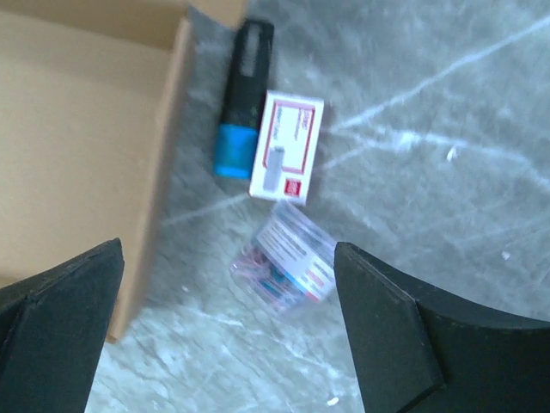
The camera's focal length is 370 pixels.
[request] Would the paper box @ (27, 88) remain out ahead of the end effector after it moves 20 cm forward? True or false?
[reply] false
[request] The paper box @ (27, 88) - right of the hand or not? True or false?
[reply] false
